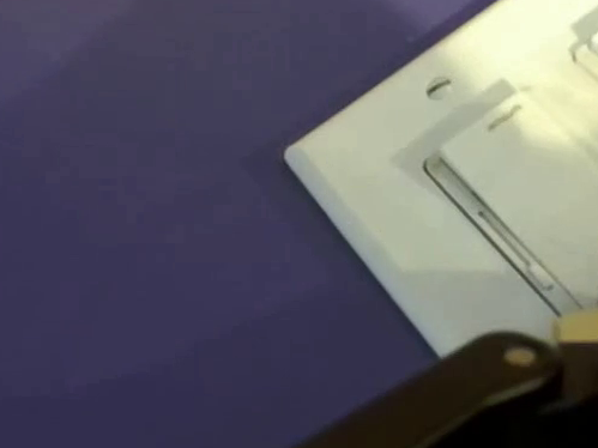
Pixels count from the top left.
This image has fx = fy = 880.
The point at <164, 171> is at a depth of 22.5 cm.
The point at <54, 358> is at a depth of 21.3 cm.
The point at <224, 434> is at a depth of 19.8 cm.
The point at <398, 64> is at a depth of 22.1 cm.
The point at <568, 122> is at a depth of 20.0 cm.
